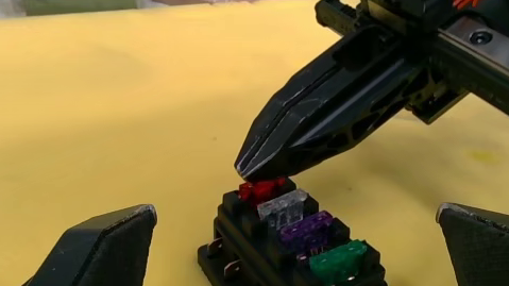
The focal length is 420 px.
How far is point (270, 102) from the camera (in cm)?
16.3
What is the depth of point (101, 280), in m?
0.070
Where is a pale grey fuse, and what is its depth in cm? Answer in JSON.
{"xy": [283, 207], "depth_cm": 14.9}
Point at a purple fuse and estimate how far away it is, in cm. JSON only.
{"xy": [307, 232], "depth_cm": 14.1}
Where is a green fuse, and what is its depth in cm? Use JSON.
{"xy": [339, 262], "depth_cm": 13.3}
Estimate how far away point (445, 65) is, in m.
0.142
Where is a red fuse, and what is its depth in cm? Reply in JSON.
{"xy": [261, 189], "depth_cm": 15.7}
